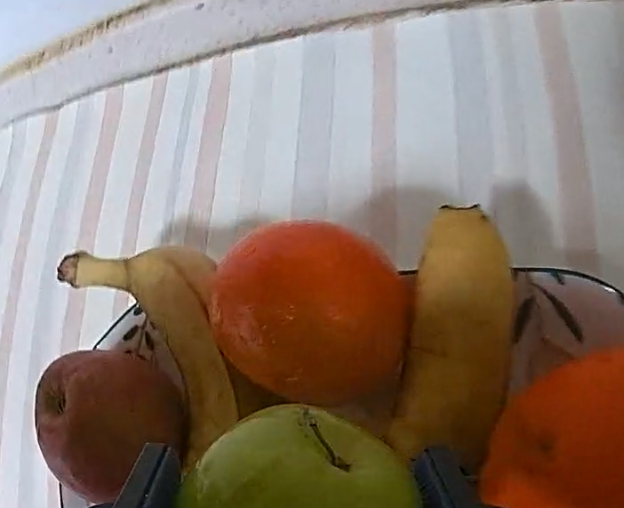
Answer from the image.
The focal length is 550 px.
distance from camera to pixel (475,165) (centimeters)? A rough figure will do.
~23 cm

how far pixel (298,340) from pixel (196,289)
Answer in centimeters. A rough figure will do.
~6 cm

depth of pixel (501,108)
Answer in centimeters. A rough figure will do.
~24 cm

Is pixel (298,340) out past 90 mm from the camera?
yes

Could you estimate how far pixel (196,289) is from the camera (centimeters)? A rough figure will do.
~20 cm

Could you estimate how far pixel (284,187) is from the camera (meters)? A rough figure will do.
~0.26 m

